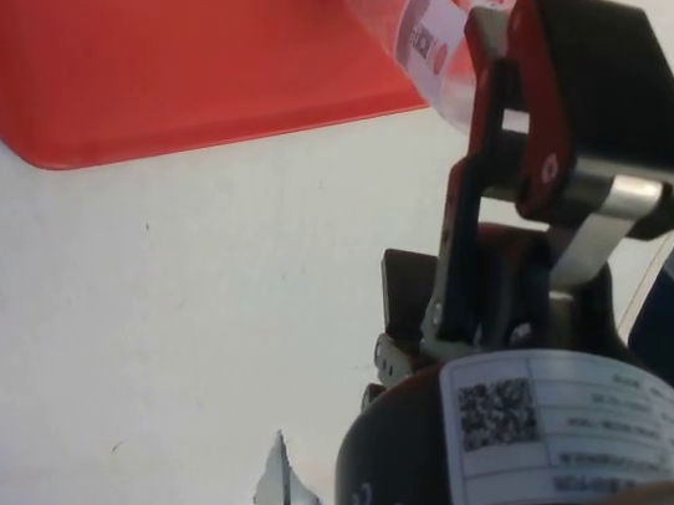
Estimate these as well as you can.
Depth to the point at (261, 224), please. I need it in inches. Roughly 22.3 inches.
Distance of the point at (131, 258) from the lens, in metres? Roughly 0.542 metres.
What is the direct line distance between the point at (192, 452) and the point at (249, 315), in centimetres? Roughly 17.8 centimetres.
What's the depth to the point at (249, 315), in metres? Roughly 0.626 metres.
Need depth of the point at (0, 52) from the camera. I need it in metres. Roughly 0.405 metres.
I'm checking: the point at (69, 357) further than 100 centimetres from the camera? No.
